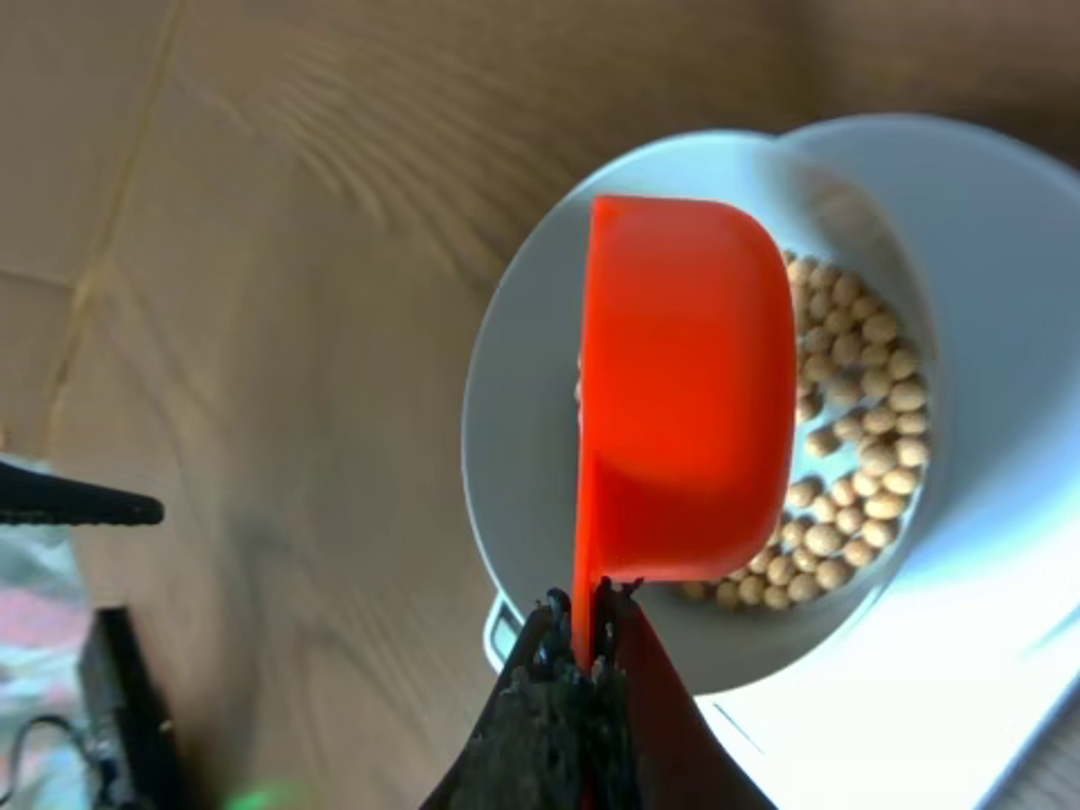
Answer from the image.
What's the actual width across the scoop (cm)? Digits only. 2.8
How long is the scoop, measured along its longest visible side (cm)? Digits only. 5.4
